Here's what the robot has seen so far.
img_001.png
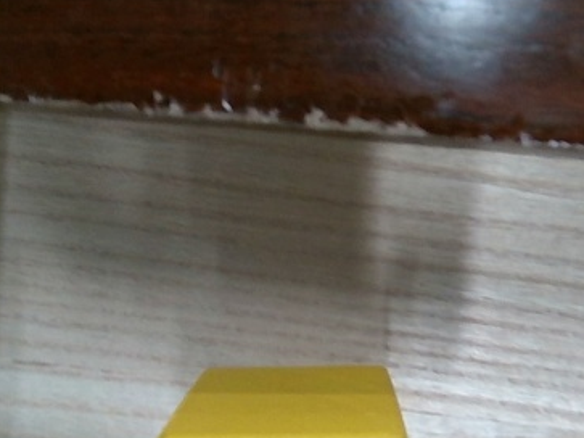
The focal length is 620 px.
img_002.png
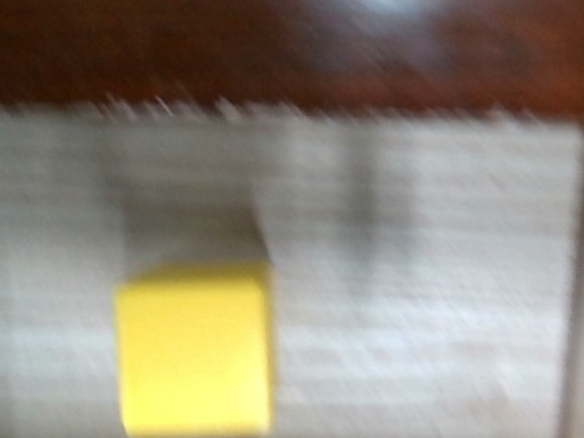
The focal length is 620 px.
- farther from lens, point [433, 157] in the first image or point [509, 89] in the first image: point [433, 157] in the first image
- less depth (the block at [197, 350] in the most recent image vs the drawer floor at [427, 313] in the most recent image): block
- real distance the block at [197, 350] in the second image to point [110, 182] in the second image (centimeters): 8.7
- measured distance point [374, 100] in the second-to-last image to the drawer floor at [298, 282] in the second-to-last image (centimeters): 9.9
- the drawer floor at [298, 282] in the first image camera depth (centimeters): 19.8
